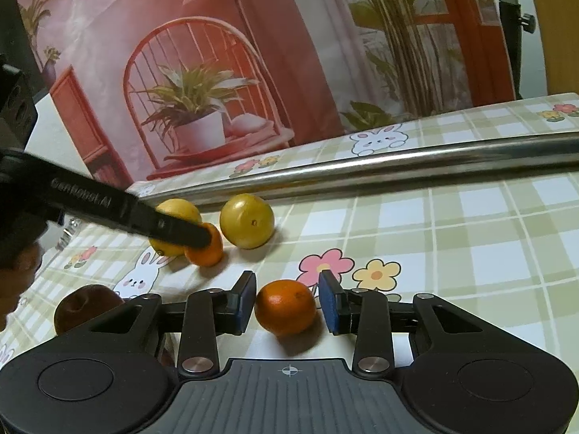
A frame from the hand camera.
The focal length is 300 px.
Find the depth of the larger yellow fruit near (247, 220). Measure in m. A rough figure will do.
Approx. 0.24 m.
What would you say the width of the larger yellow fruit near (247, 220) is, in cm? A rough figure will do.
Approx. 5 cm.
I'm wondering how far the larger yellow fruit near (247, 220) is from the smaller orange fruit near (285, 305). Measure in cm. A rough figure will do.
Approx. 12 cm.
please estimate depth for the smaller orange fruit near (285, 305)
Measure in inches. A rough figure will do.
Approx. 5 in.
